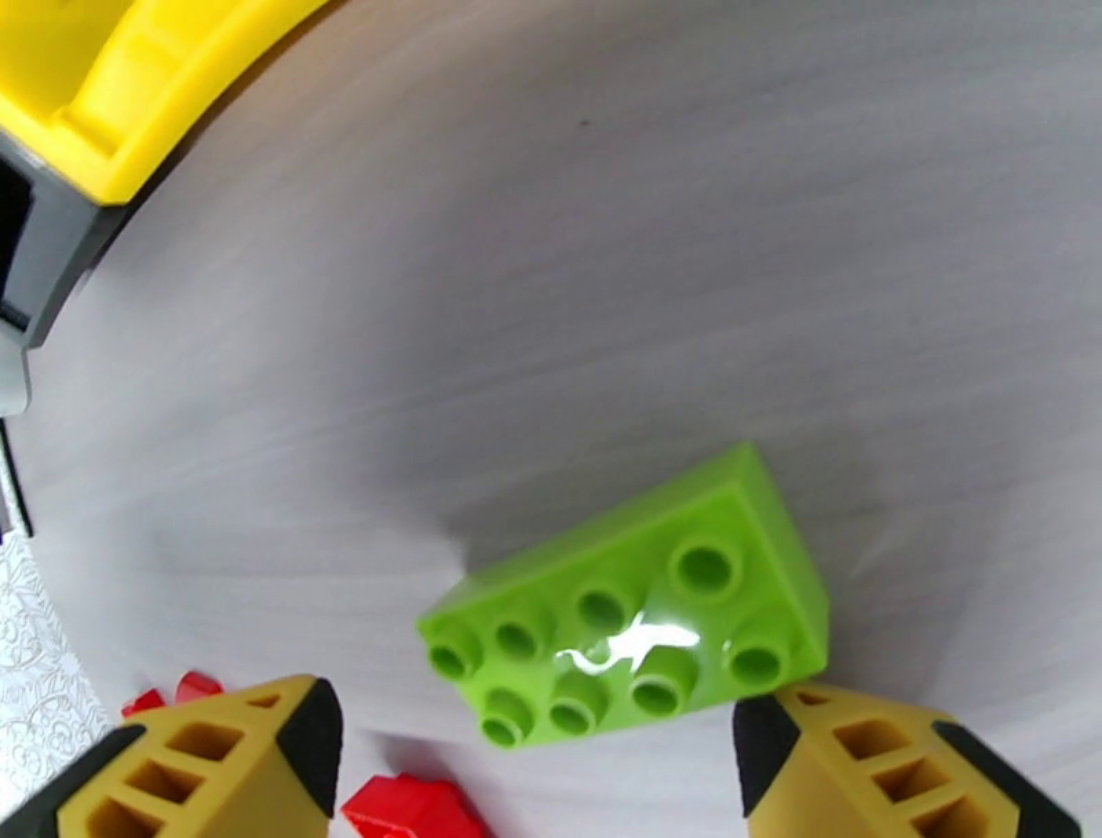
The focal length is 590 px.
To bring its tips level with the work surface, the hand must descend 0.017 metres.
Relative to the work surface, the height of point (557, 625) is 0.020 metres.
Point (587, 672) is 0.020 metres above the work surface.
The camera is 0.084 metres above the work surface.
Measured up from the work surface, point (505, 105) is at 0.000 metres.
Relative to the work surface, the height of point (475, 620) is 0.019 metres.
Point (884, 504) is 0.000 metres above the work surface.
